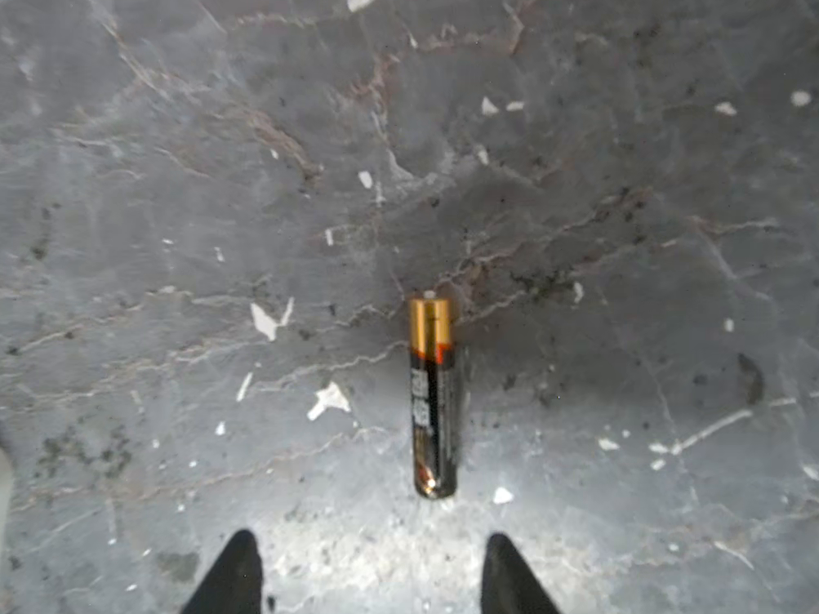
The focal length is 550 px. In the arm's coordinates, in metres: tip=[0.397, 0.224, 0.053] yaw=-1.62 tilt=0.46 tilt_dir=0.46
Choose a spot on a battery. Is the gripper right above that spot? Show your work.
Battery: pixel (434, 393)
Where the gripper would land: (405, 452)
Gap right in the picture: about 0.008 m
Gap up in the picture: about 0.018 m
Picture right, in the arm's axes = (cos(yaw), sin(yaw)) = (cos(-1.62), sin(-1.62)) = (-0.049, -0.999)
Picture up, in the arm's axes = (-sin(yaw), cos(yaw)) = (0.999, -0.049)
Move = gap right * picture right + gap up * picture up = 0.008 * (-0.049, -0.999) + 0.018 * (0.999, -0.049) = (0.018, -0.009) m
Goal = tip + move = (0.397, 0.224) + (0.018, -0.009) = (0.415, 0.215) m
Length of the move = sqrt(0.018^2 + (-0.009)^2) = 0.02012 m
Lined up (within 0.02 m)? 0.02012 >= 0.02, so no
